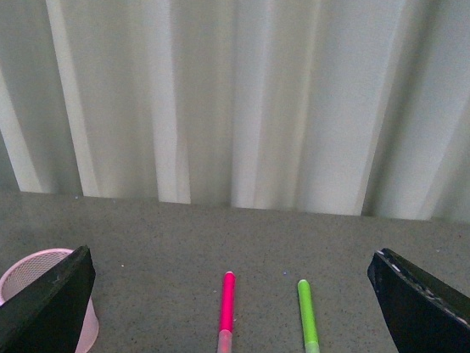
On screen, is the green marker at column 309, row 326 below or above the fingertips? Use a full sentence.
The green marker at column 309, row 326 appears below the fingertips in the picture.
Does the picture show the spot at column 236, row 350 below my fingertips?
Yes.
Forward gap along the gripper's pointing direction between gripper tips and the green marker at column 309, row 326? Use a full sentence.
Looking down the gripper's axis, the fingertips are behind the green marker at column 309, row 326 by 7.2 inches.
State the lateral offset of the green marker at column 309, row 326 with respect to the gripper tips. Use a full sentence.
To line the gripper up with the green marker at column 309, row 326, it needs to move 4.8 inches to the right.
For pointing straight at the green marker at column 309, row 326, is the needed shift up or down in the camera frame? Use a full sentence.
To be aimed dead at the green marker at column 309, row 326, I should move in my camera view down.
